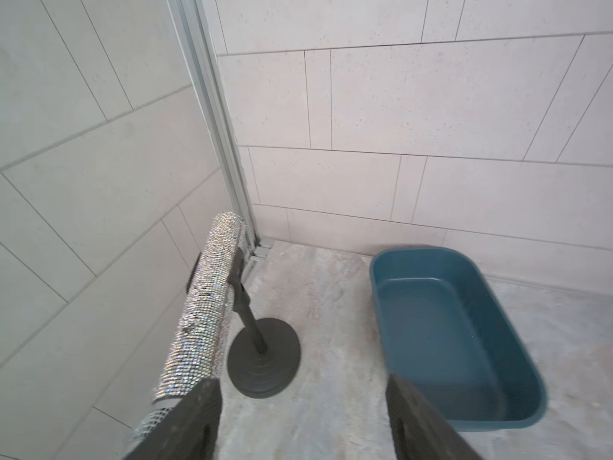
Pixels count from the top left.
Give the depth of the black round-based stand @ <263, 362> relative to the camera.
0.353m
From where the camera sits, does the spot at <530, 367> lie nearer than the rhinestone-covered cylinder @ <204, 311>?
no
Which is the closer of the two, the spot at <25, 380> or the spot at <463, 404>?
the spot at <25, 380>
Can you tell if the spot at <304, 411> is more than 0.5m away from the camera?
no
